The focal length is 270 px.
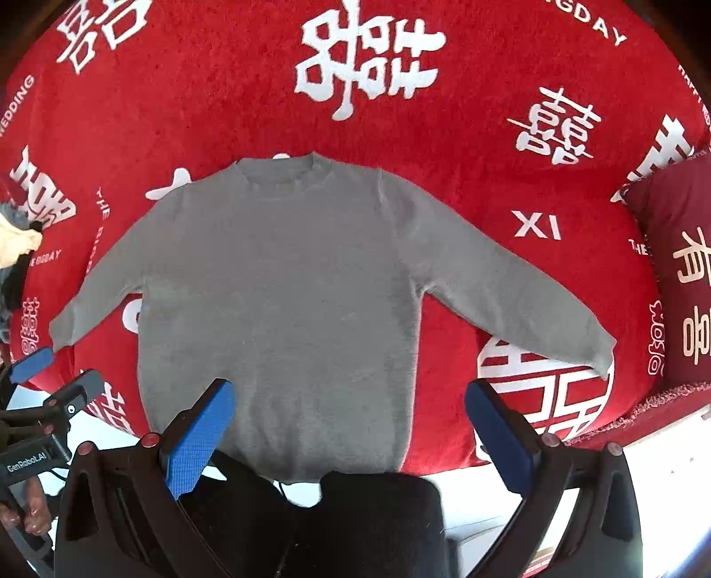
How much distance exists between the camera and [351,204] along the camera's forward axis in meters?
0.372

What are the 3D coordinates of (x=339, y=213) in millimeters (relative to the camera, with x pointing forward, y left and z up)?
(369, 13, 125)

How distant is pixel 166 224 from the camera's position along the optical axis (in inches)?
14.66

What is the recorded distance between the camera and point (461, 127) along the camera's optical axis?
1.093 feet

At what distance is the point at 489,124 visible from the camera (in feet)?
1.048

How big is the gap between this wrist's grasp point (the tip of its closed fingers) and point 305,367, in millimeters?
208

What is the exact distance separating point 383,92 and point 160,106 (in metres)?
0.339

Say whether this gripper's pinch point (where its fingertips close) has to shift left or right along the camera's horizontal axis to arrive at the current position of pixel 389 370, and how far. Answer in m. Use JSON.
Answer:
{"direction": "right", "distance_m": 0.049}

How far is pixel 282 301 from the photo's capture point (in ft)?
1.122

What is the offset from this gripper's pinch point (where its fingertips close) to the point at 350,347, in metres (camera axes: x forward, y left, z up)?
(0.200, -0.001, -0.017)

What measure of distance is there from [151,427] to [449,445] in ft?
1.504

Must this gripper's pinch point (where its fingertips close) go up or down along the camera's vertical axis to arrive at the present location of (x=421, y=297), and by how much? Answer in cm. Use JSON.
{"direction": "up", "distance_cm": 4.3}

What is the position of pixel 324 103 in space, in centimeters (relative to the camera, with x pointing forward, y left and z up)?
(30.6, 3.4, 27.6)

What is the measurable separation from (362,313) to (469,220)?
23.2 centimetres

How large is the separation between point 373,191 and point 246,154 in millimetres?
224

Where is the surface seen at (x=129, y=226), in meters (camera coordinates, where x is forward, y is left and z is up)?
(0.398, 0.434, 0.152)

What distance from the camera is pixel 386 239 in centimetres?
35.9

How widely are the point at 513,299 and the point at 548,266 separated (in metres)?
0.097

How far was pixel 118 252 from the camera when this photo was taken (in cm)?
37.0

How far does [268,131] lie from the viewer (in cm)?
34.7

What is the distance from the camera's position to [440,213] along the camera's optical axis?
0.373m

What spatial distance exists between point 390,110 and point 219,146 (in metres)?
0.278
